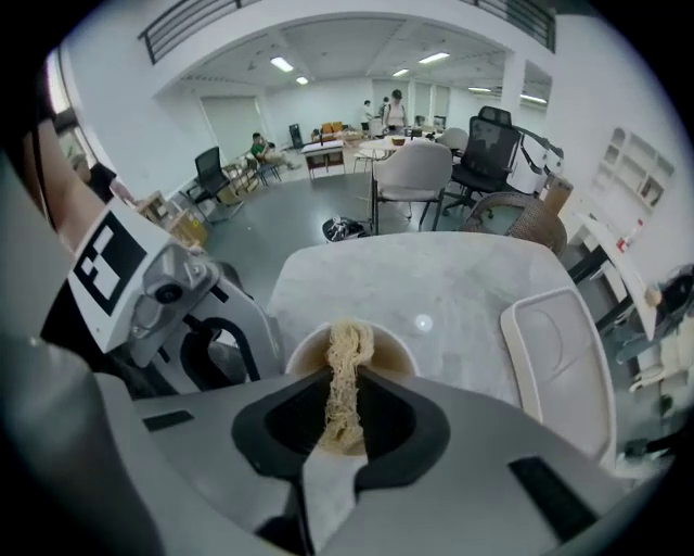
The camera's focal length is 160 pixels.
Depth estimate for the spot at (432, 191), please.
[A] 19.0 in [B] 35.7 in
B
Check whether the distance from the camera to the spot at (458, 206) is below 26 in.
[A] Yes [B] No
B
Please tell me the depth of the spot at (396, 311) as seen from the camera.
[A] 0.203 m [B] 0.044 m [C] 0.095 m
A
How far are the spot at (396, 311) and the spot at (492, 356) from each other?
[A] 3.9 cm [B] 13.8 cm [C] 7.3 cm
B
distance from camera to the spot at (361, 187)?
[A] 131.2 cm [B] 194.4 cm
B
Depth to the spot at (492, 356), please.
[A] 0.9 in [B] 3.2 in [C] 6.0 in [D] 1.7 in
C
